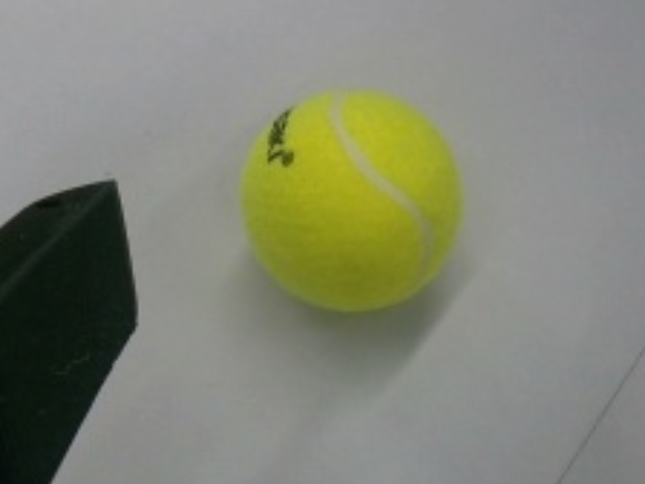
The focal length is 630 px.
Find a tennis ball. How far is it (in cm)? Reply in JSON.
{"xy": [349, 174], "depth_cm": 15.8}
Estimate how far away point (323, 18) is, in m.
0.269
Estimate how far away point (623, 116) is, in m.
0.262
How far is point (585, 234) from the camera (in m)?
0.233
